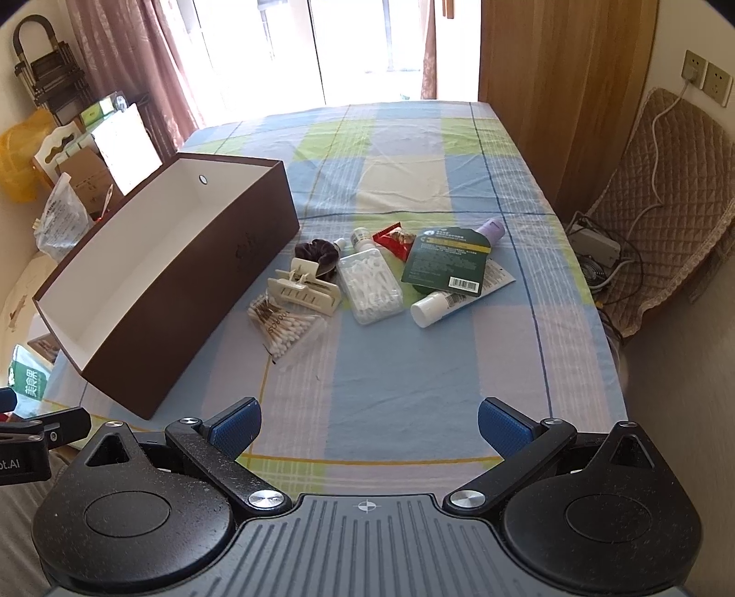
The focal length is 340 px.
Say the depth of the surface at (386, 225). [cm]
I'd estimate 48.0 centimetres.

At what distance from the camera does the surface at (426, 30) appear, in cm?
It's 112.6 centimetres away.

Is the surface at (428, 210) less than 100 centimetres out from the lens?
yes

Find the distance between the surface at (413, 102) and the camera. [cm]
Roughly 73.7 centimetres.

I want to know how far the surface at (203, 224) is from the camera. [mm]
530 millimetres from the camera.

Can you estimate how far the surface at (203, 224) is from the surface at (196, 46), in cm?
Somewhere around 166.6 centimetres.

